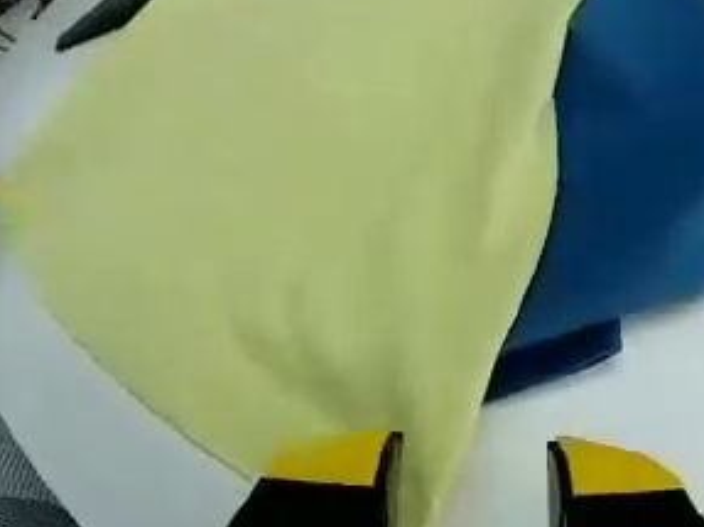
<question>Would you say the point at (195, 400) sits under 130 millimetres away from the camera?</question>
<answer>No.</answer>
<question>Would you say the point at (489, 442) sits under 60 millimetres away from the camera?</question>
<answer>No.</answer>
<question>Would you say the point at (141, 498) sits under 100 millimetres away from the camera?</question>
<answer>No.</answer>
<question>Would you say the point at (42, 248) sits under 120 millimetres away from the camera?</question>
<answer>No.</answer>
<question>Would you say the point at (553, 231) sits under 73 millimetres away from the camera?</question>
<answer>No.</answer>
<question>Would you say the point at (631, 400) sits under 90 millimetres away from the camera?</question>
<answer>No.</answer>
